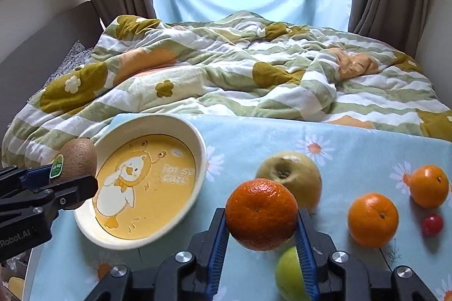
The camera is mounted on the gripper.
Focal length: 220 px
(1) Horizontally in the photo, is the path from the plate at 194,144 to the kiwi to the right or to the left?
Options: left | right
Solution: left
(2) in this photo, which way does the green apple have to slide to end up at the cherry tomato at 433,224: right or left?
Options: left | right
Solution: right
(3) In the wrist camera image, does the yellow pear need to be moved right or left to be at the kiwi?
Options: left | right
Solution: left
(4) Keeping the orange mandarin where it is, which way must the kiwi be moved to reach it, right or left?
Options: left | right
Solution: right
(5) Starting at the green apple in the picture, would you move down or up to reach the plate at 194,144?
Options: down | up
Solution: up
(6) So the gripper opens to 50 millimeters. Is the orange mandarin too wide for it?
Options: Yes | No
Solution: No
(7) Thinking about the orange mandarin, would the cherry tomato at 433,224 need to go farther away from the camera or closer to the camera to end up in the same spot?
Options: closer | farther
Solution: closer
